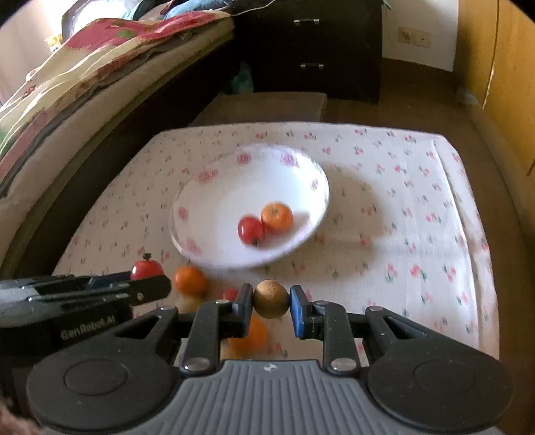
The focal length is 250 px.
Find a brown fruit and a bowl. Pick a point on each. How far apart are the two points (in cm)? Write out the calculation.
Brown fruit: at (271, 298), depth ≈ 13.2 cm
Bowl: at (201, 214), depth ≈ 30.3 cm
Gap across the image ≈ 10.4 cm
Depth gap = 30.3 − 13.2 = 17.1 cm
Total distance = √(gap across the image² + depth gap²) = √(10.4² + 17.1²) = 20.0 cm
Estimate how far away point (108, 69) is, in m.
0.372
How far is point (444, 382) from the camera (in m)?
0.041
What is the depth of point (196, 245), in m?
0.265
